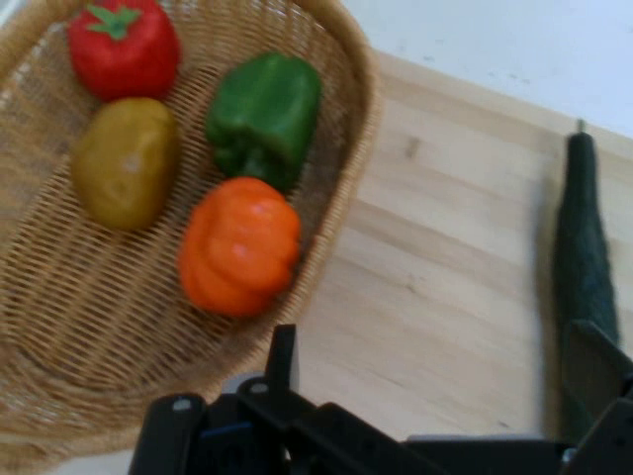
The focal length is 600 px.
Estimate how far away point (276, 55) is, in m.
0.399
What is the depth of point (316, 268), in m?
0.322
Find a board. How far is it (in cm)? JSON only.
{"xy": [455, 297], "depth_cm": 39.5}
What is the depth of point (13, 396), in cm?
35.3
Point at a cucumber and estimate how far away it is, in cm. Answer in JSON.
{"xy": [585, 268], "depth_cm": 36.1}
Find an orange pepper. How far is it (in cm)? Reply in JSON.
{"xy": [239, 245], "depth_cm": 32.7}
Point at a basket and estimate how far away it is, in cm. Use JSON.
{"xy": [60, 297], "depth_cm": 39.1}
